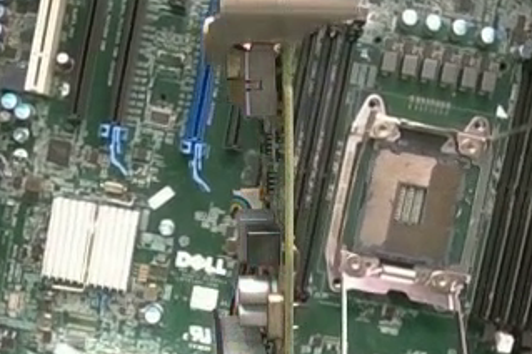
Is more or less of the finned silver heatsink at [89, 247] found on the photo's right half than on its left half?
less

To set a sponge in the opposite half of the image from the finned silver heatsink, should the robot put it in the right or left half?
right

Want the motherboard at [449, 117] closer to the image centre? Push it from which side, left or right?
right

